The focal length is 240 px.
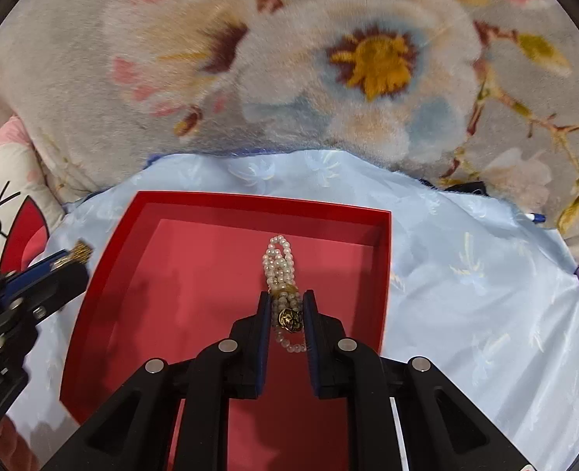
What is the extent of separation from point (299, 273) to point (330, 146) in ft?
0.421

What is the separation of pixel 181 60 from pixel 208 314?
0.739ft

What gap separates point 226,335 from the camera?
0.176 meters

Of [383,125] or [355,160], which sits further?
[355,160]

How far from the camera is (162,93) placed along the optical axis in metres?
0.189

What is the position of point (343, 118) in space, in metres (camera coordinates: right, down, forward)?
(0.049, -0.106, 0.197)

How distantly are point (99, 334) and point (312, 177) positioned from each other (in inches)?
10.45

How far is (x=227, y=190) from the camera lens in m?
0.251

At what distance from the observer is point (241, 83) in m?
0.181

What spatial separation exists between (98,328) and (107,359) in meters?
0.034

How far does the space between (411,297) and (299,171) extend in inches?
6.05

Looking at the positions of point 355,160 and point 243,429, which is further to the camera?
point 355,160

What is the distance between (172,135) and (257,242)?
0.169 meters

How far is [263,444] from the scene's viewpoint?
12.6 cm

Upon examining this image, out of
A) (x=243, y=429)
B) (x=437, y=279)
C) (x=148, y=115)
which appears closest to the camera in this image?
(x=243, y=429)

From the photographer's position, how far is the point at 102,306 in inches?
6.96

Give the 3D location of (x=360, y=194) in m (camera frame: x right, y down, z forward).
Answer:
(0.063, -0.036, 0.206)

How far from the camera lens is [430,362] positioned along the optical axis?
0.211 ft

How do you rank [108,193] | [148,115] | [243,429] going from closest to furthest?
[243,429] < [148,115] < [108,193]

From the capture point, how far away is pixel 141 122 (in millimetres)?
226

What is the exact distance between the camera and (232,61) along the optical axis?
160 mm

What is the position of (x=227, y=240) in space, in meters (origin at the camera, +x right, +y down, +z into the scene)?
(-0.058, 0.005, 0.222)
